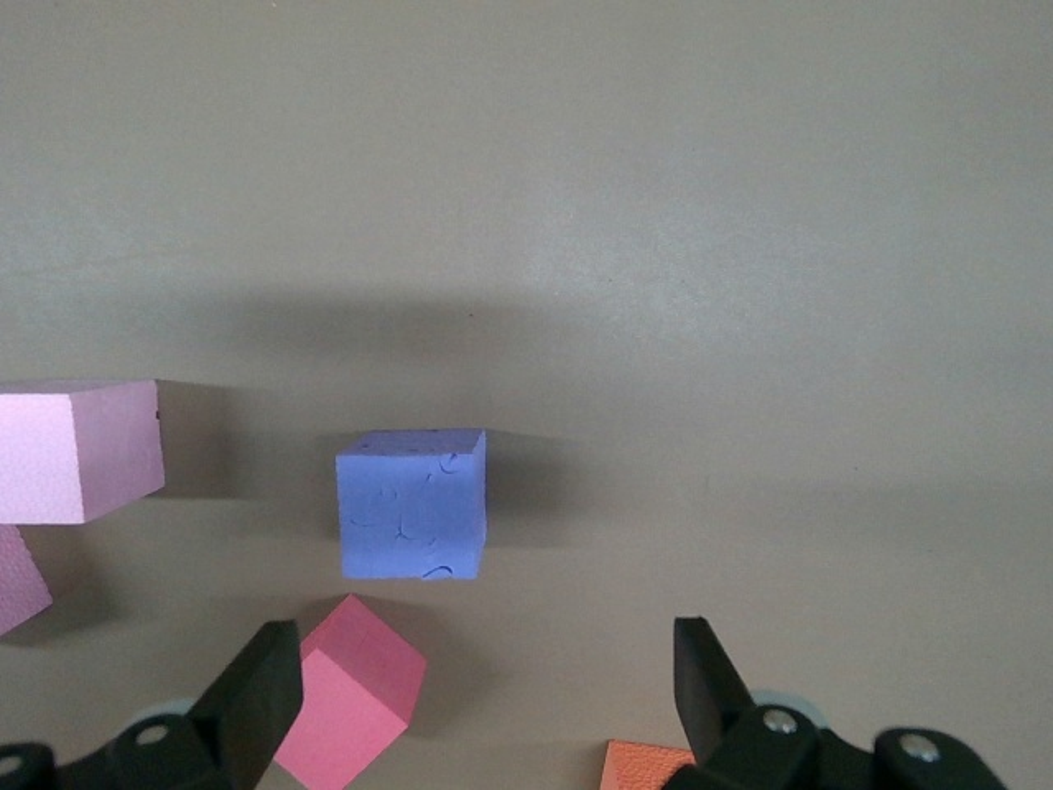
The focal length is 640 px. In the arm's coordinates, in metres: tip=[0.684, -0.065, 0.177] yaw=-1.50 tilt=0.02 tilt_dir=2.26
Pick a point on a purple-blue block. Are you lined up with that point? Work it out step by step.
Purple-blue block: pixel (412, 486)
Where the gripper would land: (513, 464)
Offset right in the picture ≈ -0.044 m
Offset up in the picture ≈ 0.005 m, ignoring height (the point only appears below the landing spot because of the viewpoint)
Picture right, in the arm's axes = (cos(yaw), sin(yaw)) = (cos(-1.50), sin(-1.50)) = (0.071, -0.997)
Picture up, in the arm's axes = (-sin(yaw), cos(yaw)) = (0.997, 0.071)
Move = offset right × picture right + offset up × picture up = -0.044 × (0.071, -0.997) + 0.005 × (0.997, 0.071) = (0.002, 0.044) m
Goal = tip + move = (0.684, -0.065) + (0.002, 0.044) = (0.686, -0.021) m
Length of the move = √(0.002² + 0.044²) = 0.044 m
Lined up (within 0.02 m)? 0.044 ≥ 0.02, so no
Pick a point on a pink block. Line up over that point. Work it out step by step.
Pink block: pixel (78, 440)
Where the gripper would land: (513, 464)
Offset right in the picture ≈ -0.190 m
Offset up in the picture ≈ 0.029 m
Picture right, in the arm's axes = (cos(yaw), sin(yaw)) = (cos(-1.50), sin(-1.50)) = (0.071, -0.997)
Picture up, in the arm's axes = (-sin(yaw), cos(yaw)) = (0.997, 0.071)
Move = offset right × picture right + offset up × picture up = -0.190 × (0.071, -0.997) + 0.029 × (0.997, 0.071) = (0.015, 0.191) m
Goal = tip + move = (0.684, -0.065) + (0.015, 0.191) = (0.699, 0.126) m
Length of the move = √(0.015² + 0.191²) = 0.192 m
Lined up already (within 0.02 m)? 0.192 ≥ 0.02, so no
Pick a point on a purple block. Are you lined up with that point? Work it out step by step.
Purple block: pixel (35, 593)
Where the gripper would land: (513, 464)
Offset right in the picture ≈ -0.263 m
Offset up in the picture ≈ -0.067 m
Picture right, in the arm's axes = (cos(yaw), sin(yaw)) = (cos(-1.50), sin(-1.50)) = (0.071, -0.997)
Picture up, in the arm's axes = (-sin(yaw), cos(yaw)) = (0.997, 0.071)
Move = offset right × picture right + offset up × picture up = -0.263 × (0.071, -0.997) + (-0.067) × (0.997, 0.071) = (-0.085, 0.257) m
Goal = tip + move = (0.684, -0.065) + (-0.085, 0.257) = (0.599, 0.192) m
Length of the move = √((-0.085)² + 0.257²) = 0.271 m
Lined up (within 0.02 m)? 0.271 ≥ 0.02, so no
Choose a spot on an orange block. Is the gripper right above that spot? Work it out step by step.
Orange block: pixel (634, 766)
Where the gripper would land: (513, 464)
Offset right in the picture ≈ 0.064 m
Offset up in the picture ≈ -0.168 m
Picture right, in the arm's axes = (cos(yaw), sin(yaw)) = (cos(-1.50), sin(-1.50)) = (0.071, -0.997)
Picture up, in the arm's axes = (-sin(yaw), cos(yaw)) = (0.997, 0.071)
Move = offset right × picture right + offset up × picture up = 0.064 × (0.071, -0.997) + (-0.168) × (0.997, 0.071) = (-0.163, -0.076) m
Goal = tip + move = (0.684, -0.065) + (-0.163, -0.076) = (0.521, -0.141) m
Length of the move = √((-0.163)² + (-0.076)²) = 0.180 m
Lined up (within 0.02 m)? 0.180 ≥ 0.02, so no
